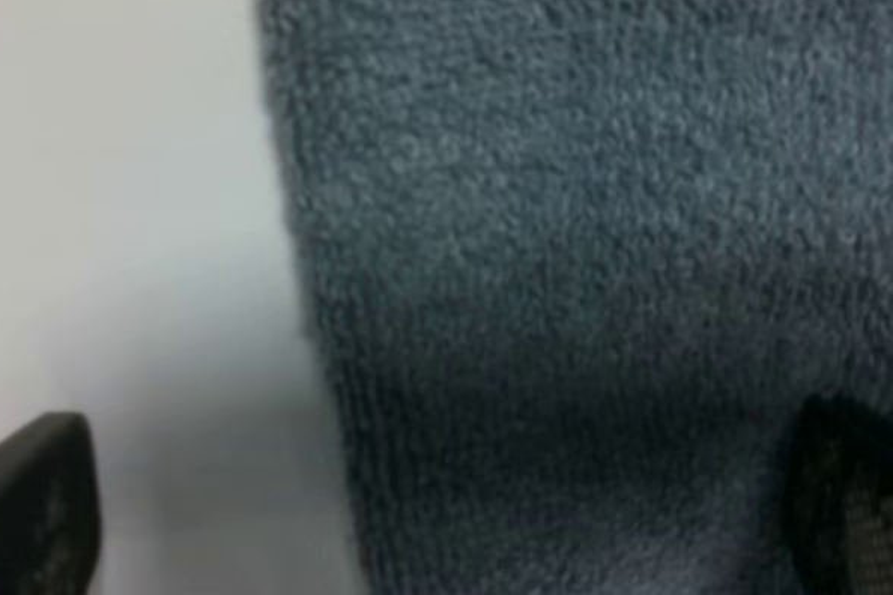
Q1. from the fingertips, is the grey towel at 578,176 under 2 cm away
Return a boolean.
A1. false

